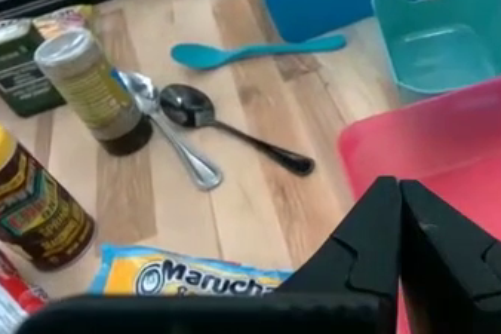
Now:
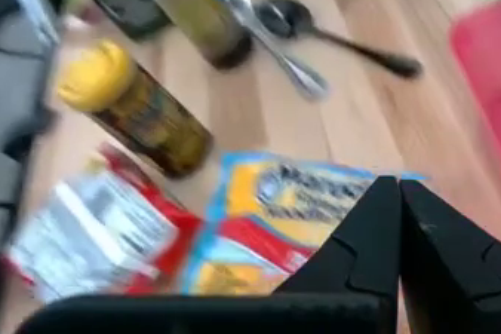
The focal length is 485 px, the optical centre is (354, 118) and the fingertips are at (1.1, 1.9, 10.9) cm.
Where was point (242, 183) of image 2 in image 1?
[122, 276]
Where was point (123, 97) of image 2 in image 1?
out of view
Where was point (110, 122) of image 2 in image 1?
out of view
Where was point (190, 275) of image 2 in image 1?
out of view
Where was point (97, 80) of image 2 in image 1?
out of view
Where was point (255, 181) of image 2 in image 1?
[136, 274]
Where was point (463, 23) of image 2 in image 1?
[355, 124]
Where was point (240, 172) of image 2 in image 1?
[121, 265]
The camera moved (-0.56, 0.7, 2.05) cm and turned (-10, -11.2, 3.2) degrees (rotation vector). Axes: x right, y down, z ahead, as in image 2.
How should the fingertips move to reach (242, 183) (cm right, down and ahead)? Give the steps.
Same point in image 1: (122, 276)
Lens distortion: small
Without the rotation = (122, 276) rotated by (10, 11.2, -3.2) degrees = (242, 188)
Shift in y = 188 - 183 = 5 px, too small to triangulate
Depth by eye: about 28.5 cm
Right of the camera = (x - centre x) * depth / focal length = (242 - 354) * 28.5 / 485 = -6.6 cm
Down from the camera = (y - centre y) * depth / focal length = (183 - 118) * 28.5 / 485 = 3.8 cm
From the fingertips = (right, down, depth) - fingertips = (-6.6, 3.8, 28.5) - (1.1, 1.9, 10.9) = (-7.7, 1.9, 17.6) cm
Is that point where the fingertips would close? no
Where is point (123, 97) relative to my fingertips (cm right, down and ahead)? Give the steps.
Same point in image 1: out of view, so can't triangulate
Depth by eye: about 30.7 cm
Right of the camera = (x - centre x) * depth / focal length = (123 - 354) * 30.7 / 485 = -14.6 cm
Down from the camera = (y - centre y) * depth / focal length = (97 - 118) * 30.7 / 485 = -1.3 cm
From the fingertips = (right, down, depth) - fingertips = (-14.6, -1.3, 30.7) - (1.1, 1.9, 10.9) = (-15.7, -3.2, 19.8) cm
Is that point where the fingertips would close? no
